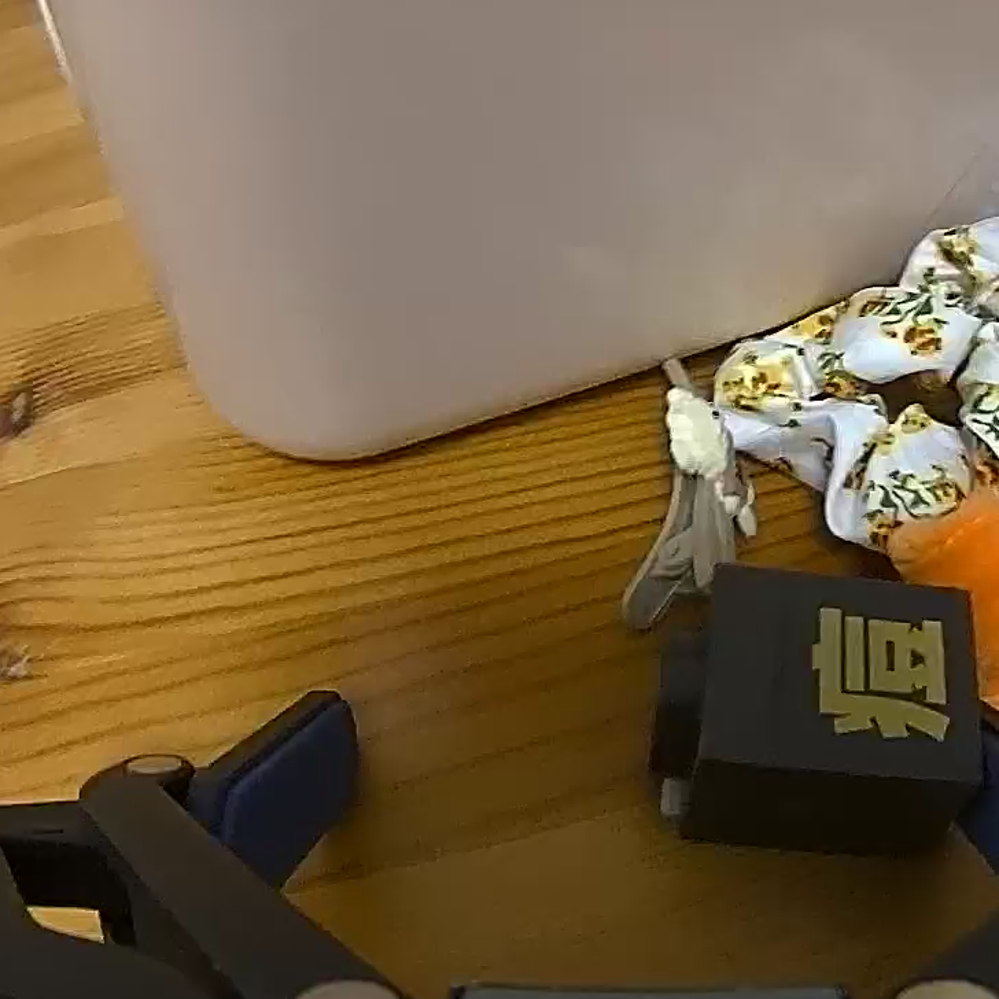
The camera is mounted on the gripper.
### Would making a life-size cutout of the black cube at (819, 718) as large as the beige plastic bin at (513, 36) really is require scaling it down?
no

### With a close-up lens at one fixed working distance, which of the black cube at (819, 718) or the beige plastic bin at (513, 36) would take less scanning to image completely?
the black cube

